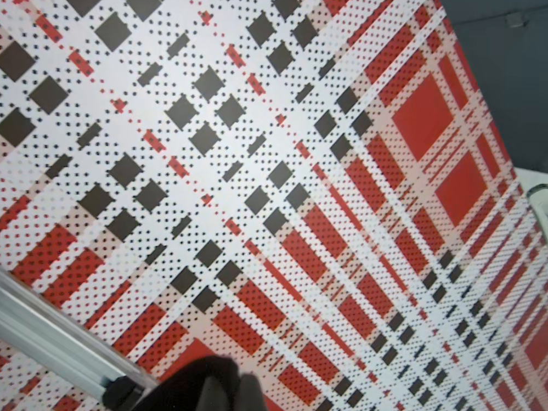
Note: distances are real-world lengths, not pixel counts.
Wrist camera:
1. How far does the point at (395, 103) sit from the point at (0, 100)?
approx. 14.8 inches
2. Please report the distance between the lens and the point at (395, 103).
approx. 16.5 inches
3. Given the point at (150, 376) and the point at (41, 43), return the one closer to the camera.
the point at (41, 43)
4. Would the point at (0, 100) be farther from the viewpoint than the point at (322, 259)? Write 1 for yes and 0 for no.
0
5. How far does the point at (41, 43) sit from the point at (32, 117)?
approx. 2.0 inches
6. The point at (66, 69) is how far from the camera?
approx. 10.4 inches
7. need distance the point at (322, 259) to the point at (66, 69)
approx. 12.1 inches
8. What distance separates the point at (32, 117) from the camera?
approx. 10.2 inches
